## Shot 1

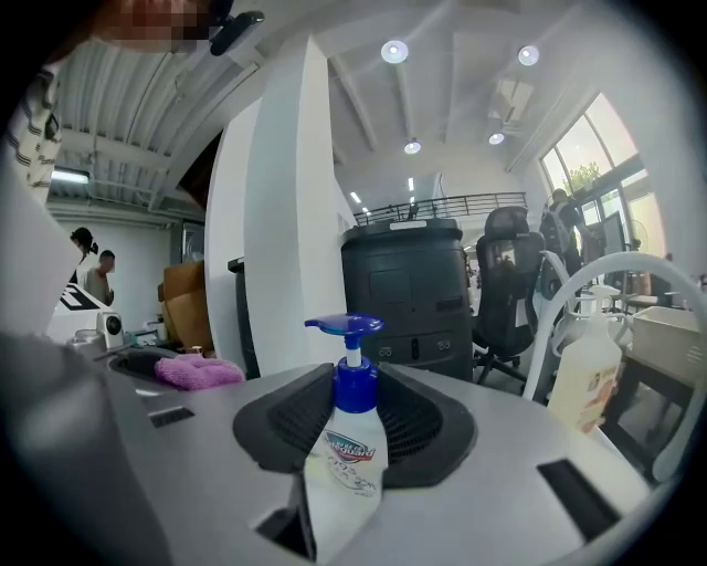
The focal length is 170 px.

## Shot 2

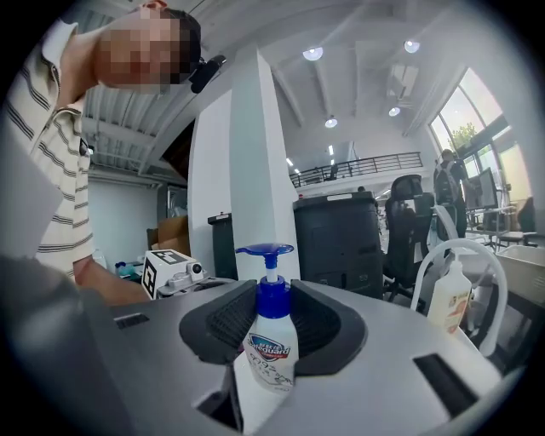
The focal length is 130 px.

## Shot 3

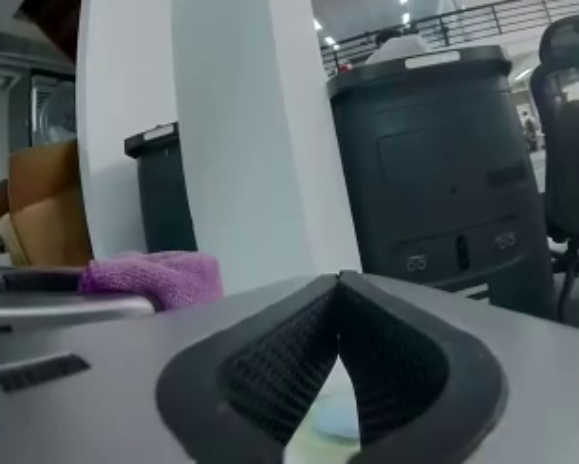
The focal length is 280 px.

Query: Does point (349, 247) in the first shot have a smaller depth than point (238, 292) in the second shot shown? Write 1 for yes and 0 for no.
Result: 0
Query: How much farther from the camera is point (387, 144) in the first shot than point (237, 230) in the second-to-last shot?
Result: 394.0 centimeters
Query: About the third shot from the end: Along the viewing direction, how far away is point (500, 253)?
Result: 70.2 centimeters
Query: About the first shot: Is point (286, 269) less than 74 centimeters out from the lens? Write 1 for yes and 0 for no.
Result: 1
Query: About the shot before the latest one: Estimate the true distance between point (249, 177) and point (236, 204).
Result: 12.8 centimeters
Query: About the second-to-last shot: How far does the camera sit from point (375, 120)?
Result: 385.8 centimeters
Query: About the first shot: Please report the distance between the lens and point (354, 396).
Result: 9.5 centimeters
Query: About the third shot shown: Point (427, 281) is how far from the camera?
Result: 65.7 centimeters
